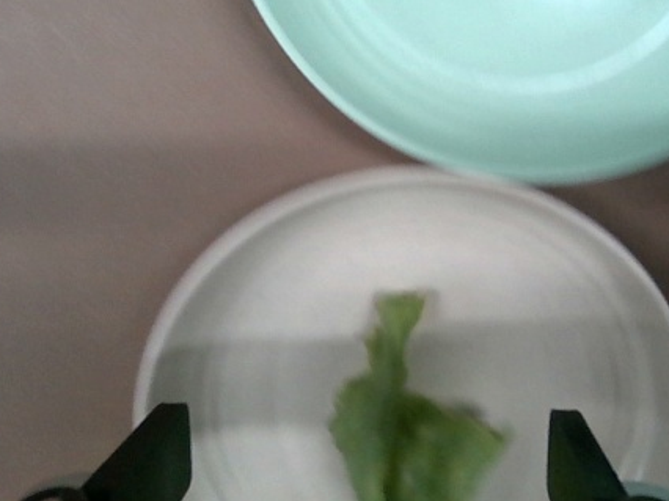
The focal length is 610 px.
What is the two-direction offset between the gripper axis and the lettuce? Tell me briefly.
About 1.0 cm to the right and 2.4 cm down.
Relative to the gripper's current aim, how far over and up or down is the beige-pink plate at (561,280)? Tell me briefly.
Adjust 6.4 cm to the right and 3.2 cm up.
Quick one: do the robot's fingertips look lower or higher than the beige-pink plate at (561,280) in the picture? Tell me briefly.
In the picture, the robot's fingertips appear lower than the beige-pink plate at (561,280).
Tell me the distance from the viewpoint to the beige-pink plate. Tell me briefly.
21.5 cm, roughly.
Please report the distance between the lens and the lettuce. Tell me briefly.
About 20.5 cm from the camera.
